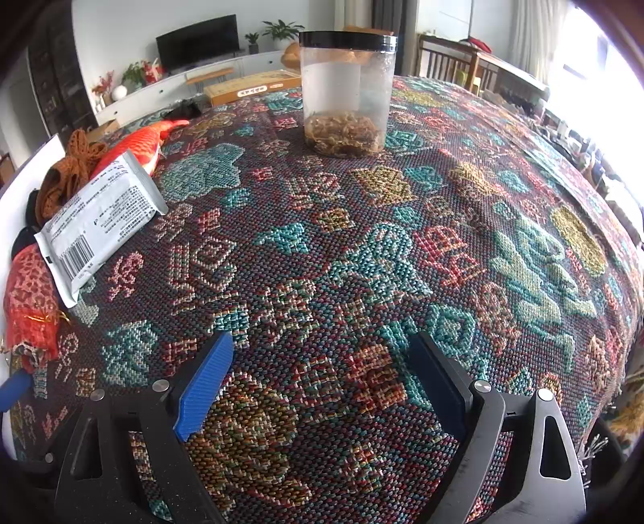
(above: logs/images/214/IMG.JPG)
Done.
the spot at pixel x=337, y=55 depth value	14.1cm
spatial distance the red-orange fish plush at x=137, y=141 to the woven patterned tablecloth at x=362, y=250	25.7cm
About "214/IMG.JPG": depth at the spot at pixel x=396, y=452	8.6cm
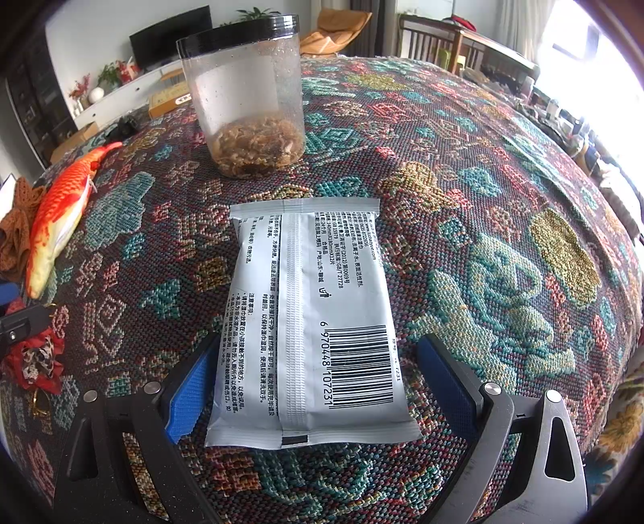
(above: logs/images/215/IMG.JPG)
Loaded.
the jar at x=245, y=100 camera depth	13.3cm
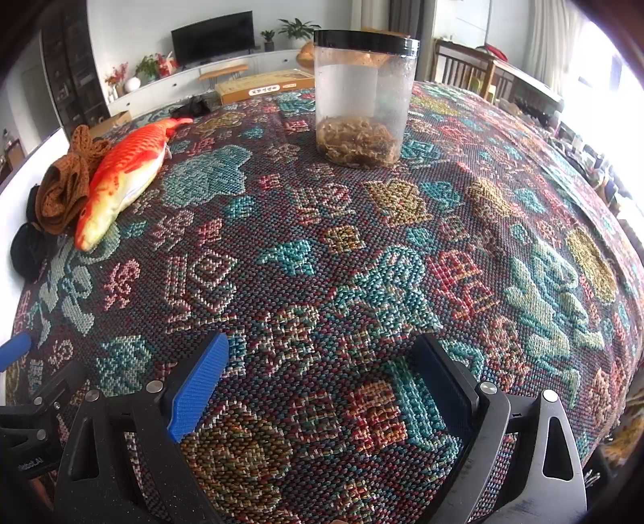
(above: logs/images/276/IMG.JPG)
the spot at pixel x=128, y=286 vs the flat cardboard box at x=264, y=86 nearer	the spot at pixel x=128, y=286
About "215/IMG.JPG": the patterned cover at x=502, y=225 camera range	15.5cm
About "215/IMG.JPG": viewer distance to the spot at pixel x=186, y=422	6.3cm
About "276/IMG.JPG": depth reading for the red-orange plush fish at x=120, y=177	16.1cm
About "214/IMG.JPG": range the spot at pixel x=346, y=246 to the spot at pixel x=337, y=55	15.2cm
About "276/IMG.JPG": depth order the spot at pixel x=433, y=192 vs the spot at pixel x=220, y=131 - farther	the spot at pixel x=220, y=131
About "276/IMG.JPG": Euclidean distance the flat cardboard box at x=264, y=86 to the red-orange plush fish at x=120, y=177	30.0cm
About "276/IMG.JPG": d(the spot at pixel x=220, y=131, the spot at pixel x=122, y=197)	15.1cm
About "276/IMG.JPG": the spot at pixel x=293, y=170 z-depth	20.2cm
